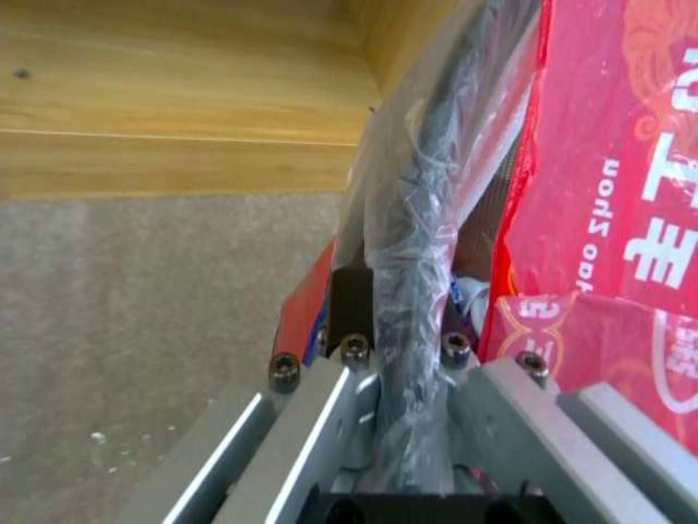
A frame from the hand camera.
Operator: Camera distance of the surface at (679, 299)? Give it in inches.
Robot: Approx. 4.1 in.
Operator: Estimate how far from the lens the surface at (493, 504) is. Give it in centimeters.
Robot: Approx. 6.3 cm.
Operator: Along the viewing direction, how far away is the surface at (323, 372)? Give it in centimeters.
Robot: Approx. 8.5 cm.
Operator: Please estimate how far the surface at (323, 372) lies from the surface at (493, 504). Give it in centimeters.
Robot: Approx. 4.1 cm.
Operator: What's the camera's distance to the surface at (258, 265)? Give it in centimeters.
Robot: Approx. 51.4 cm.
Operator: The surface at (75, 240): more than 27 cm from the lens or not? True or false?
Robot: True.
